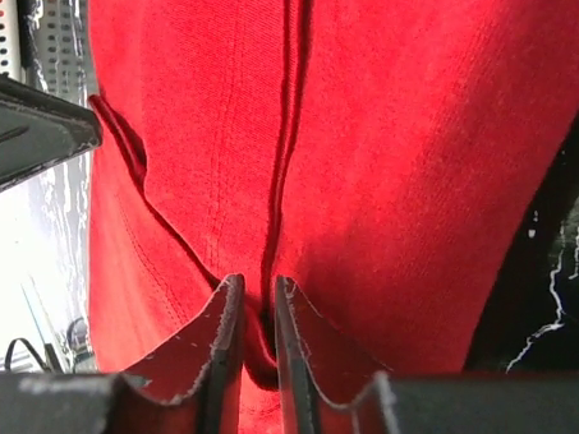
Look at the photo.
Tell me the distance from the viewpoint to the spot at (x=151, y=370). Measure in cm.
Approximately 7.7 centimetres

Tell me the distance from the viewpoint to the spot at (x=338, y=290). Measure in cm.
Approximately 12.7 centimetres

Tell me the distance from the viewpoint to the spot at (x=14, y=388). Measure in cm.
Approximately 3.3 centimetres

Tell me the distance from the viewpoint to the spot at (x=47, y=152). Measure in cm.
Approximately 25.9 centimetres

